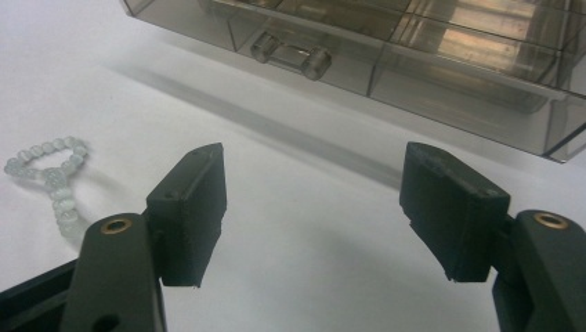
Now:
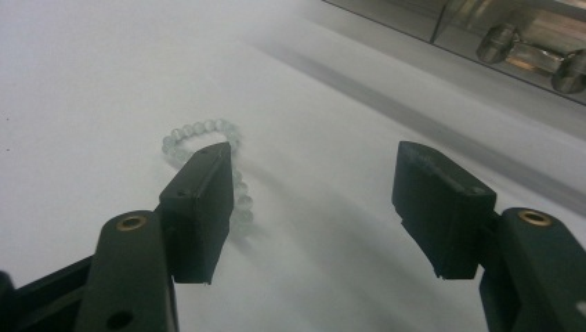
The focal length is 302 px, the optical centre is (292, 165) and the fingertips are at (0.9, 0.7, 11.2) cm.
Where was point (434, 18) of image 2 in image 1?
[227, 32]
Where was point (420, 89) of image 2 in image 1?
[256, 92]
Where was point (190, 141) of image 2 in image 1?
[40, 161]
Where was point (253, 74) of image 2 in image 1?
[108, 93]
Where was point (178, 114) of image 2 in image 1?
[29, 137]
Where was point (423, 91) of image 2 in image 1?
[259, 94]
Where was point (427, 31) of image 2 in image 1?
[229, 43]
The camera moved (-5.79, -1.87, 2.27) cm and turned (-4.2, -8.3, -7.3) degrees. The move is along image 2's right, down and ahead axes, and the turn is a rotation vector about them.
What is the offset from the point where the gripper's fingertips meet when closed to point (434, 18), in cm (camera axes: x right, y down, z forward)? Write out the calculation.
In image 1: (227, 32)
Lens distortion: small
Without the rotation = (227, 32) rotated by (4.2, 8.3, 7.3) degrees = (289, 3)
Disparity in x = 289 − 434 = -145 px
Pixels from centre = 289 − 292 = -3 px
Depth = (focal length × move right − pixels from centre × move ahead) / disparity = (302 × (-5.79) − (-3) × 2.27) / (-145) = (-1748.58 − (-6.81)) / (-145) = -1741.77 / (-145) = 12.0 cm
Right of the camera = (x − centre x) × depth / focal length = (434 − 292) × 12.0 / 302 = 5.6 cm
Down from the camera = (y − centre y) × depth / focal length = (18 − 165) × 12.0 / 302 = -5.8 cm
Offset = (right, down, depth) − fingertips = (5.6, -5.8, 12.0) − (0.9, 0.7, 11.2) = (4.7, -6.5, 0.8) cm
Between the fingers? no
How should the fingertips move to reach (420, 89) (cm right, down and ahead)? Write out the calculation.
In image 1: (256, 92)
Lens distortion: small
Without the rotation = (256, 92) rotated by (4.2, 8.3, 7.3) degrees = (311, 67)
Disparity in x = 311 − 420 = -109 px
Pixels from centre = 311 − 292 = 19 px
Depth = (focal length × move right − pixels from centre × move ahead) / disparity = (302 × (-5.79) − 19 × 2.27) / (-109) = (-1748.58 − 43.13) / (-109) = -1791.71 / (-109) = 16.4 cm
Right of the camera = (x − centre x) × depth / focal length = (420 − 292) × 16.4 / 302 = 7.0 cm
Down from the camera = (y − centre y) × depth / focal length = (89 − 165) × 16.4 / 302 = -4.1 cm
Offset = (right, down, depth) − fingertips = (7.0, -4.1, 16.4) − (0.9, 0.7, 11.2) = (6.1, -4.8, 5.2) cm
Between the fingers? no
